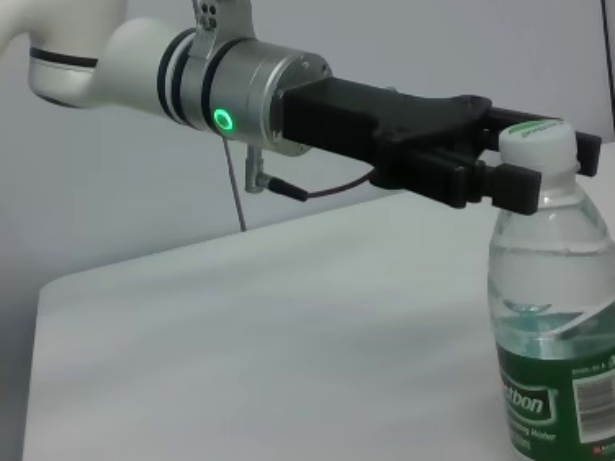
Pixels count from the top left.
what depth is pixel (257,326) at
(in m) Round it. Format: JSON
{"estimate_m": 0.74}

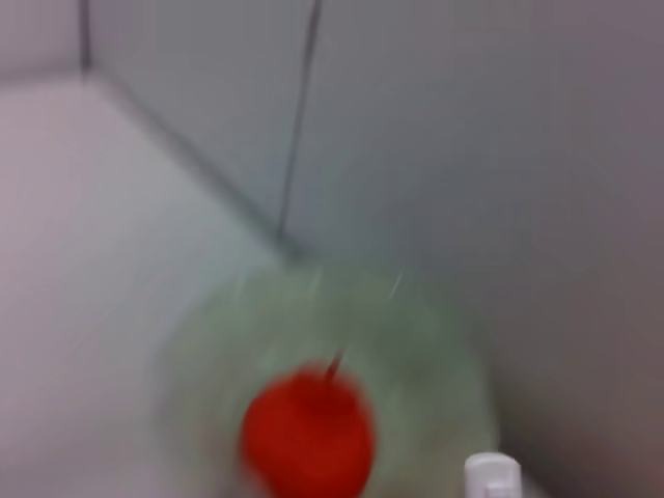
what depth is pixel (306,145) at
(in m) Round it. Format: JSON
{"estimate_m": 0.54}

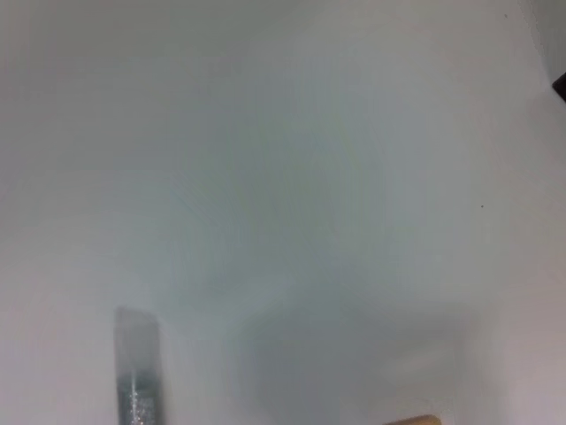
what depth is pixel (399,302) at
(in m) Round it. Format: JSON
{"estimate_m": 0.20}

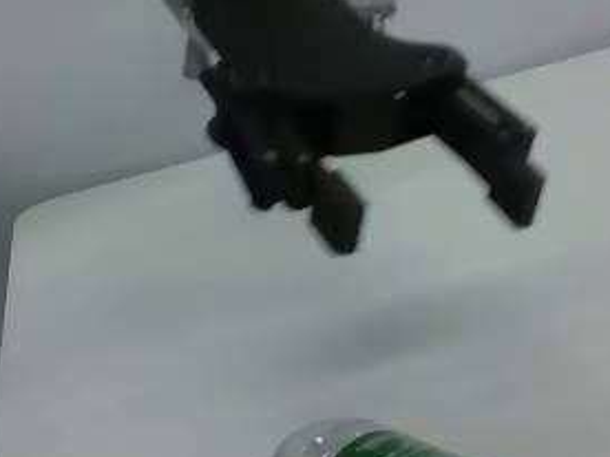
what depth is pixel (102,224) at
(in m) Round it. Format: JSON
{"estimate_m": 0.83}

